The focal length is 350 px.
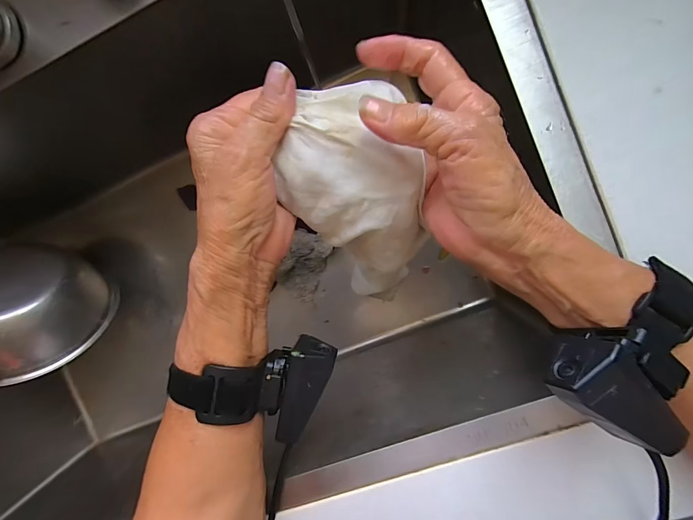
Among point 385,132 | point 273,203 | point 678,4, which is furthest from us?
point 678,4

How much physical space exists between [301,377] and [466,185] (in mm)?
160

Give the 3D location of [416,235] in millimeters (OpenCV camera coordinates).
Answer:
(54, -19, 270)

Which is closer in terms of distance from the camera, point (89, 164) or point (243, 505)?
point (243, 505)

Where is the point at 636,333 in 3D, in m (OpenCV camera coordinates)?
(0.138, 0.035, 0.168)

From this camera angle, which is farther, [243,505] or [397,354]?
[397,354]

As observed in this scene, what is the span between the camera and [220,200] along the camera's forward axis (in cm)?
19.2

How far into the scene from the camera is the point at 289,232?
0.757ft

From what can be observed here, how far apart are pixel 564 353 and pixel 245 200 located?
18.0cm

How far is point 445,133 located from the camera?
178 mm

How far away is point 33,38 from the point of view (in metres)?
0.26

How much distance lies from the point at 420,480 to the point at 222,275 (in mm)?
201

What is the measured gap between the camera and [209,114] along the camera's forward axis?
0.20m

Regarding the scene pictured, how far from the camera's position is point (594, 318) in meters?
0.19

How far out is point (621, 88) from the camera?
0.43m

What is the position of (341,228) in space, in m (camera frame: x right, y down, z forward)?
(-0.003, -0.021, 0.236)

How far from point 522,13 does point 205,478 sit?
342mm

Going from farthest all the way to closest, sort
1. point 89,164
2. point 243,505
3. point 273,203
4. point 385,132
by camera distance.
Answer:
1. point 89,164
2. point 243,505
3. point 273,203
4. point 385,132

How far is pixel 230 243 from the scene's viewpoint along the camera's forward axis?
198mm

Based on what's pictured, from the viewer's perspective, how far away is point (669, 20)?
35.5 cm

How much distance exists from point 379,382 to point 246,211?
0.820 ft

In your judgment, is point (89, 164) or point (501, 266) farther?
point (89, 164)

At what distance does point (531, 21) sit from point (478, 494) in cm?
31.1
